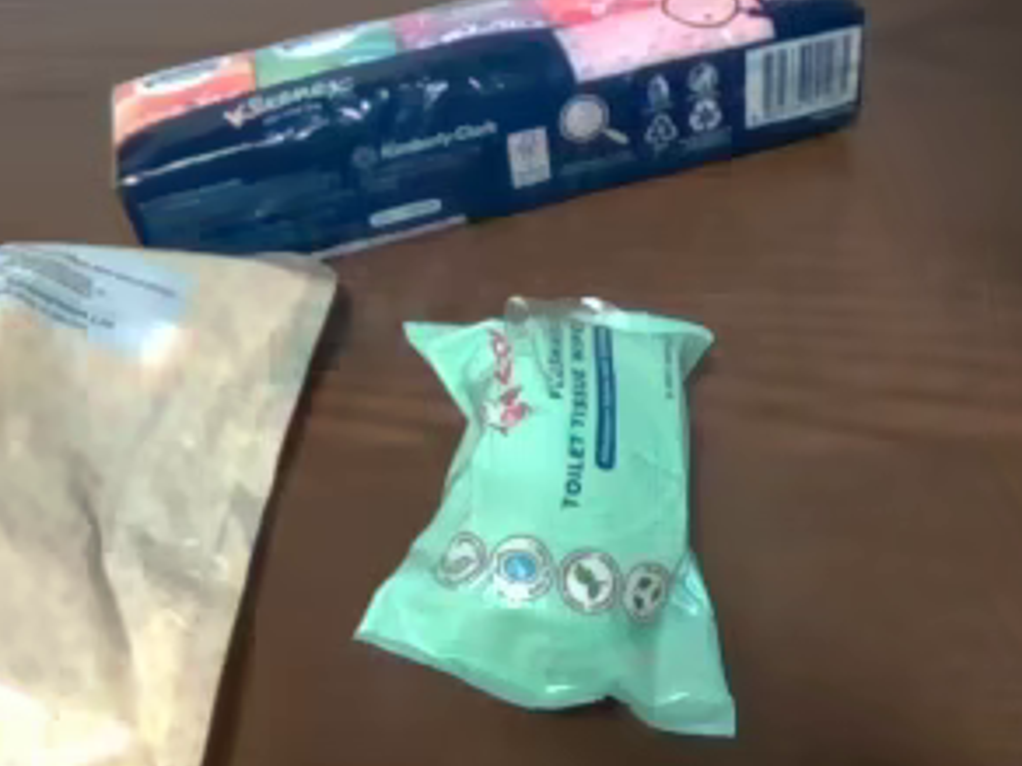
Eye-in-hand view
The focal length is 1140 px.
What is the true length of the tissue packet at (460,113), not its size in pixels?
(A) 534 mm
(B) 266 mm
B
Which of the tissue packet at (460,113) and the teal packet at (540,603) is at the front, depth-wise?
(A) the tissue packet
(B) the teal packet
B
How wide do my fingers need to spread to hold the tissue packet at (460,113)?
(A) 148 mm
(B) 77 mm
B
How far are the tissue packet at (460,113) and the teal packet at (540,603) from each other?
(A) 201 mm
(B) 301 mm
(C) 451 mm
A
